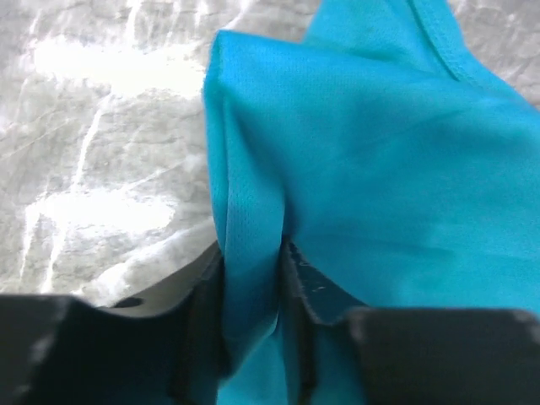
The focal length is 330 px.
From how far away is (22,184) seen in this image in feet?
0.446

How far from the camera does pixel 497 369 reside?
0.030 meters

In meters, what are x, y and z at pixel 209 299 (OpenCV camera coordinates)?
(-0.017, 0.027, 0.094)

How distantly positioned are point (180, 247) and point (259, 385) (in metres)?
0.074

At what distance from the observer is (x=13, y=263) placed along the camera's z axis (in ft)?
0.473

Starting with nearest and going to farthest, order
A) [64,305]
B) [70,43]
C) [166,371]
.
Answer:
1. [64,305]
2. [166,371]
3. [70,43]

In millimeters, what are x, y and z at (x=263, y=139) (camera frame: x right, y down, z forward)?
(-2, -25, 129)

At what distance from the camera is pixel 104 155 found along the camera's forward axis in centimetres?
13.7

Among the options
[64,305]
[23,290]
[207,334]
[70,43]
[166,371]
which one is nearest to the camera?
[64,305]

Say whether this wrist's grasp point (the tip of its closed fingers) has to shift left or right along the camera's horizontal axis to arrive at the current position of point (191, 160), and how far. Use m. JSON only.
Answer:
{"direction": "left", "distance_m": 0.027}

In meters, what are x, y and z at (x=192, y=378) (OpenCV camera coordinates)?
(-0.018, 0.040, 0.076)

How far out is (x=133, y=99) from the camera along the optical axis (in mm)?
133

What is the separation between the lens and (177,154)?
141 millimetres

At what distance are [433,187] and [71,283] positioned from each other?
169 mm

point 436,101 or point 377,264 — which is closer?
point 436,101

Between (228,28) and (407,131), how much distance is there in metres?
0.084

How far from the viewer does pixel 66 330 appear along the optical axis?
0.035 metres

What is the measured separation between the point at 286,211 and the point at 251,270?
31mm

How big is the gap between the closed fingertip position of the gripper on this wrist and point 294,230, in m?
0.019

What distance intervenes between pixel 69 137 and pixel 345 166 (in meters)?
0.114

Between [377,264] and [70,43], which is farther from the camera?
[377,264]

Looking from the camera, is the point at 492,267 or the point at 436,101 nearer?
the point at 436,101

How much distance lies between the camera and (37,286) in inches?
5.84

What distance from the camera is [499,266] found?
157 mm

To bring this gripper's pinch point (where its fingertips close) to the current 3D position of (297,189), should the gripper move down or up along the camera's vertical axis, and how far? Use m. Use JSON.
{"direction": "up", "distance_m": 0.024}

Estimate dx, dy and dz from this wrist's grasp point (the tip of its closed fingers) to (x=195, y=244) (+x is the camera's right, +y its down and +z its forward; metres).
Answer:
(-0.028, 0.001, 0.003)

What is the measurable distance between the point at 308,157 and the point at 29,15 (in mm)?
117
